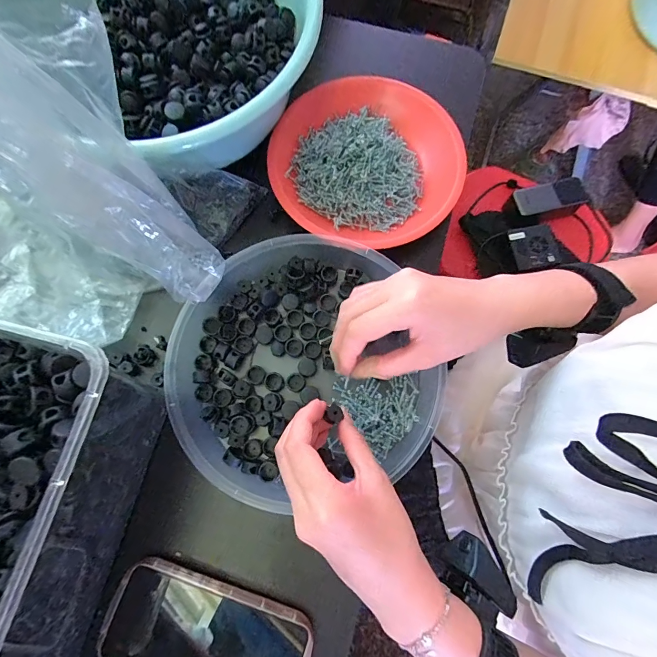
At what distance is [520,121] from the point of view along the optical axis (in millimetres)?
1407

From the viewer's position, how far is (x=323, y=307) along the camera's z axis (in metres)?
0.339

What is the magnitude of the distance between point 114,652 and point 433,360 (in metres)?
0.330

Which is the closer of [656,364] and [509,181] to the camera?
[656,364]

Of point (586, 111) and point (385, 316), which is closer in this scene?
point (385, 316)

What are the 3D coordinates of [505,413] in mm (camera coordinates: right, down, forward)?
(179, 86, 355)

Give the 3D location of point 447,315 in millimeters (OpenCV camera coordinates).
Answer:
(79, -8, 235)

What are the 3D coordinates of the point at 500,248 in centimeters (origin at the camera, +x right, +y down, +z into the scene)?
(31.2, -14.4, 64.4)

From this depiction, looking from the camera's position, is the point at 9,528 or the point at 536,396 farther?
the point at 536,396

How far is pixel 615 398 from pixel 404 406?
0.150 metres

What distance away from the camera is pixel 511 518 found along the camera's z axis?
294 millimetres

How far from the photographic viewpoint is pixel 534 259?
2.030ft

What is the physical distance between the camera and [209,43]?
13.25 inches

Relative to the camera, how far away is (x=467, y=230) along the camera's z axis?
671 millimetres

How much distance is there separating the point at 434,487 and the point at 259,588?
221 mm

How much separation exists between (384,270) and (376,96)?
0.206m

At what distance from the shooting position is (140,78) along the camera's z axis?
32.3cm

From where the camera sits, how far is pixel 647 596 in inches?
6.51

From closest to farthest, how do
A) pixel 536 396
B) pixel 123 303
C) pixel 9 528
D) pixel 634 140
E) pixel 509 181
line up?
pixel 9 528 → pixel 536 396 → pixel 123 303 → pixel 509 181 → pixel 634 140

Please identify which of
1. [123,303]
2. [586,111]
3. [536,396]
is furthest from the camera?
[586,111]

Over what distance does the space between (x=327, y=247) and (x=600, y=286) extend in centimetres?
23.1

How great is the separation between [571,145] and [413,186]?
2.901 feet
